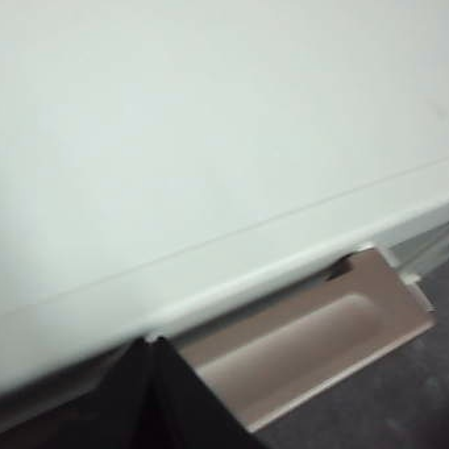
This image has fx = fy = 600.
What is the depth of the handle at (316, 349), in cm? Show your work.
Actual size ≈ 2.3 cm
Edges: (285, 296), (336, 382)
Apparent size = √((336 - 285)² + (382 - 296)²) = 100 px
Distance = focal length · actual size / apparent size = 600 · 2.3 / 100 = 13.8 cm
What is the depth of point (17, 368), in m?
0.114
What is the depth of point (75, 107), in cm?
15.1
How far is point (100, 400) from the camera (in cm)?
9.4
